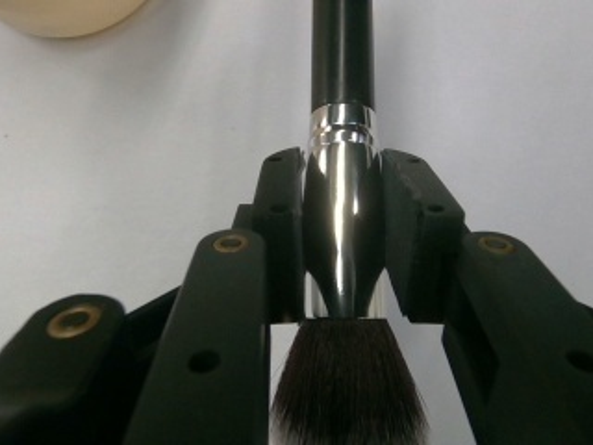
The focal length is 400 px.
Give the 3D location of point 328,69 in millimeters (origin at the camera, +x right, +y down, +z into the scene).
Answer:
(9, -42, 109)

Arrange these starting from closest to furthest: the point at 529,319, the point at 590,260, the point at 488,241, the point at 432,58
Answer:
1. the point at 529,319
2. the point at 488,241
3. the point at 590,260
4. the point at 432,58

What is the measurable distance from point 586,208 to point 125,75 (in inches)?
8.24

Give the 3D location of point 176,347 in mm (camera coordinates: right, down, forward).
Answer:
(-17, 18, 57)

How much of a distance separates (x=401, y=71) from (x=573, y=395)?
0.154m

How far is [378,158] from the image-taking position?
0.348 ft

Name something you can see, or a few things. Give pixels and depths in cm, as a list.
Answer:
- dark bristles (347, 381): 8.4 cm
- brush (341, 214): 9.8 cm

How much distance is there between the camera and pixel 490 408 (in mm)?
63

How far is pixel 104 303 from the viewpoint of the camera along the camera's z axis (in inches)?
2.70

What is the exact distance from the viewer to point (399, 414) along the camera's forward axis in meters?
0.080

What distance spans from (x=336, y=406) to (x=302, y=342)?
0.015 metres

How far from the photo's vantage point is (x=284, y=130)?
17.6 centimetres

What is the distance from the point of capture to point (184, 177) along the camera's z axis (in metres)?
0.179

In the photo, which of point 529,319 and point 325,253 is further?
point 325,253

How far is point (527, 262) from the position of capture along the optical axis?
0.233 ft

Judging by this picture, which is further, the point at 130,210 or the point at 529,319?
the point at 130,210

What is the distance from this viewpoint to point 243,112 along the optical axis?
0.180 metres

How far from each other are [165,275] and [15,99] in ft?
0.383
